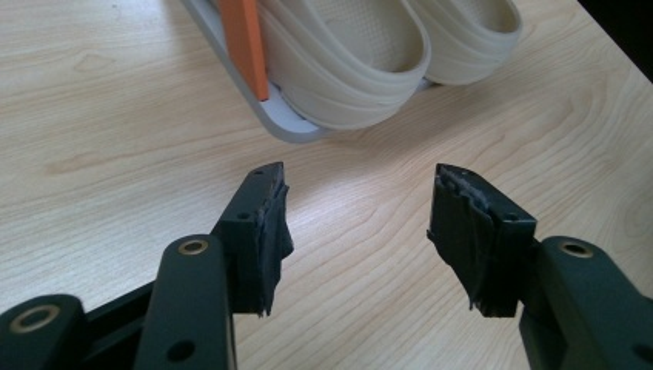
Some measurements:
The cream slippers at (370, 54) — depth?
The cream slippers at (370, 54) is at a depth of 209 millimeters.
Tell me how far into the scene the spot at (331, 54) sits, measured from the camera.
Along the camera's viewing axis, the spot at (331, 54) is 172 millimeters out.
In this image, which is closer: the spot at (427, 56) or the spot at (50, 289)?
The spot at (427, 56) and the spot at (50, 289) differ in depth, and the closer of them is the spot at (50, 289).
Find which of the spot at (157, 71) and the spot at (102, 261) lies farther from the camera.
Of the two, the spot at (157, 71) and the spot at (102, 261), the farther is the spot at (157, 71).
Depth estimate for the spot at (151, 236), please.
Looking through the camera, the spot at (151, 236) is about 163 millimeters away.
